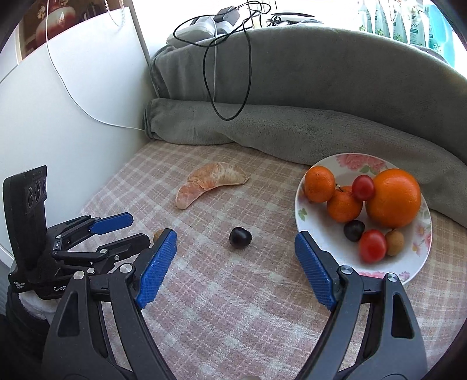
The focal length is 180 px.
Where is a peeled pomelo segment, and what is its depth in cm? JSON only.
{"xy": [216, 174], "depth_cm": 25.0}
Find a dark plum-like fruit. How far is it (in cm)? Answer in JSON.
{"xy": [354, 229], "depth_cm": 14.9}
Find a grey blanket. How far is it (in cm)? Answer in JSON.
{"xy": [334, 74], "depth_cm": 17.8}
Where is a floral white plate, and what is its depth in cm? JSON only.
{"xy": [312, 218], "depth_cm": 16.9}
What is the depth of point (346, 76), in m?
0.17
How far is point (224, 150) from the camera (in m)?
0.32
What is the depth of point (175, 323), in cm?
13.5
